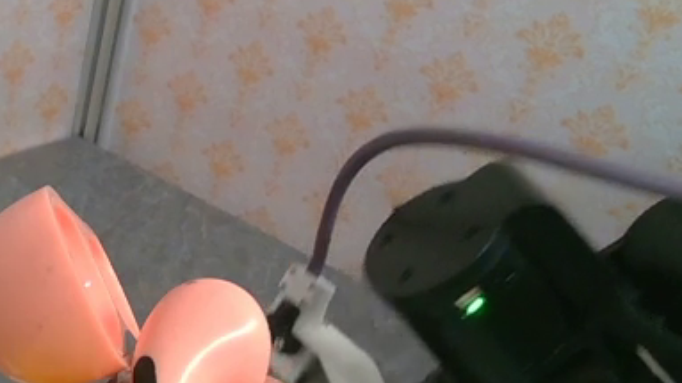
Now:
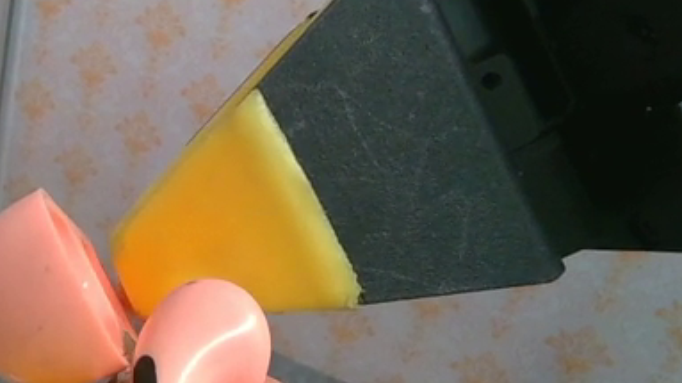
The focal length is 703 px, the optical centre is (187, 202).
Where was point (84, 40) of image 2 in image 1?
out of view
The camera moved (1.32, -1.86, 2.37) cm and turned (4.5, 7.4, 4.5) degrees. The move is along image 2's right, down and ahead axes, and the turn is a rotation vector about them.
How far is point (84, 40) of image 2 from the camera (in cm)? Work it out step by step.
In image 1: out of view, so can't triangulate
Depth ≈ 79.4 cm
